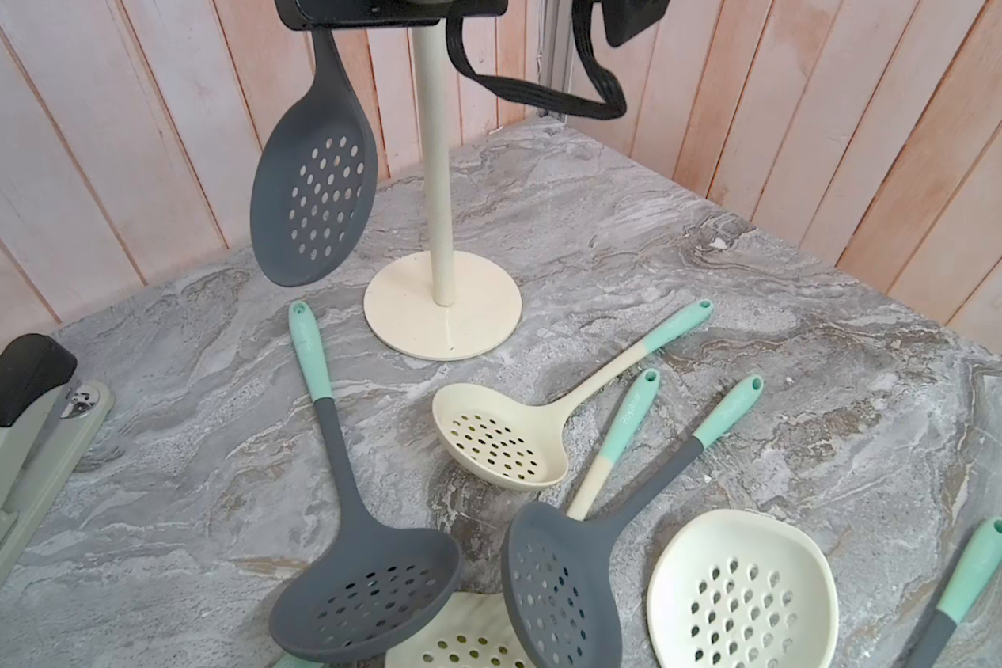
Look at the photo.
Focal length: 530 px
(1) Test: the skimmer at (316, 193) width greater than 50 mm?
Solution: Yes
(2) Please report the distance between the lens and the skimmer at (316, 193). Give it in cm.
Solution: 28.5
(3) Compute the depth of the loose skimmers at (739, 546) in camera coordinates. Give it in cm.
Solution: 32.8
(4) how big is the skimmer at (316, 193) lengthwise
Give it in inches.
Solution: 4.1
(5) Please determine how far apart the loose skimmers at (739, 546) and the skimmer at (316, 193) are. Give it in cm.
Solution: 30.9
